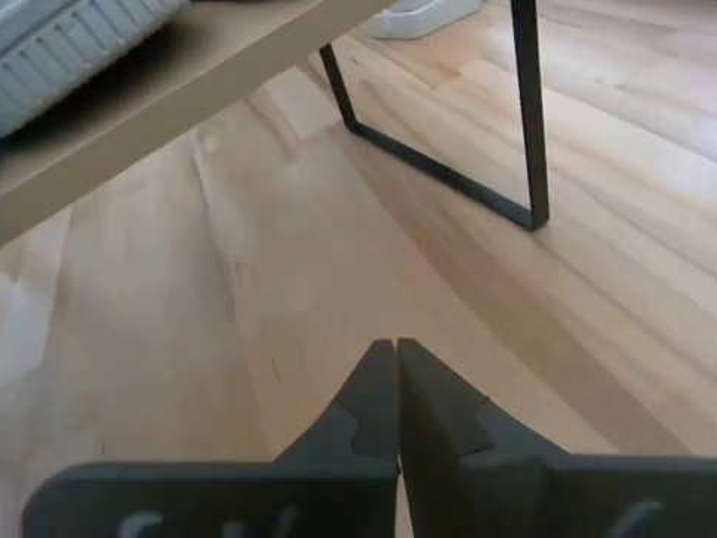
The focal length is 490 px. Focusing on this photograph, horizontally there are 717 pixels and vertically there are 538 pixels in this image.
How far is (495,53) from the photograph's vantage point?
395 mm

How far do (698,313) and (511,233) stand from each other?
0.295 ft

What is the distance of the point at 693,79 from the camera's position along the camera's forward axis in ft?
0.937

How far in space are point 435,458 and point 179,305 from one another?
268mm

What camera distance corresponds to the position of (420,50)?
453mm

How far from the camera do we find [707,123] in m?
0.258

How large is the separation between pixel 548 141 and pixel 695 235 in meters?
0.108

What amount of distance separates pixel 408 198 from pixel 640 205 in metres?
0.126

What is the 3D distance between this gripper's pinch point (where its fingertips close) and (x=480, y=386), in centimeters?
10.1

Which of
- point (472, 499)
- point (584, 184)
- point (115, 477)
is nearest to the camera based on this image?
point (115, 477)

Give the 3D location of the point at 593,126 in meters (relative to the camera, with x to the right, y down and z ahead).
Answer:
(0.140, -0.085, 0.289)

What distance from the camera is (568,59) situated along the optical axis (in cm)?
35.0

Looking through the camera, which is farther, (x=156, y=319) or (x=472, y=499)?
(x=156, y=319)

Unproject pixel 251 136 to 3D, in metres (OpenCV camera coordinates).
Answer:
(-0.100, -0.124, 0.450)

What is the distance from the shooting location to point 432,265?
254 millimetres

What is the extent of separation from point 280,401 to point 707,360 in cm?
17.4

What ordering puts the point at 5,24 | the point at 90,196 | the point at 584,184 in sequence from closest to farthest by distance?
the point at 5,24 → the point at 584,184 → the point at 90,196

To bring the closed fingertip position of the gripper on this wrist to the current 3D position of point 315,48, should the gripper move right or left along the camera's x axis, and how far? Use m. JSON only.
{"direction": "left", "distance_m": 0.022}

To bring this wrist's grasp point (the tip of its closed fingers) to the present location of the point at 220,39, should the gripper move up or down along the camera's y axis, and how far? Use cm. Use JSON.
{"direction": "up", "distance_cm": 9.1}

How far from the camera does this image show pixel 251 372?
0.808 ft

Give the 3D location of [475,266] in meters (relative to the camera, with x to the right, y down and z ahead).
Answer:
(0.059, -0.001, 0.243)

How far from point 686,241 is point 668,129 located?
0.289ft

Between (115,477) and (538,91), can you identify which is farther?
(538,91)

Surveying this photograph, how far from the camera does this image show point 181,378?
261 mm

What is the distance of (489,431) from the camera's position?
0.065 metres

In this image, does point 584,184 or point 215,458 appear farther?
point 584,184

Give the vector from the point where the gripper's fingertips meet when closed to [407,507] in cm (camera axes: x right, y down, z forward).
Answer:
(0.8, 6.7, 6.5)
